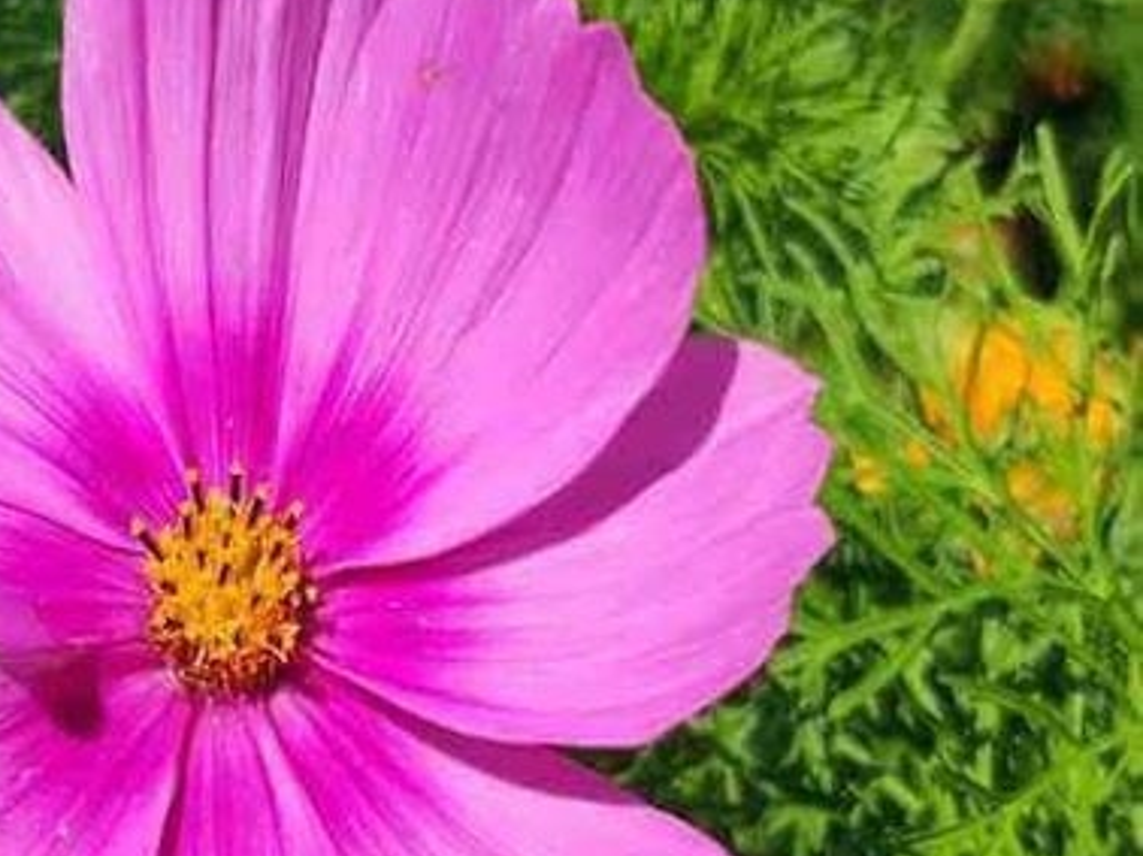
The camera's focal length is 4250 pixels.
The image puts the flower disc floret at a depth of 220 mm.
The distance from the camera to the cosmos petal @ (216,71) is 216 mm.
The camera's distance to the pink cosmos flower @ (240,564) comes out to 220 mm.
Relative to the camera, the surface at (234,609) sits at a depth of 220 mm.
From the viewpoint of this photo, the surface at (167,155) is 218 mm away.
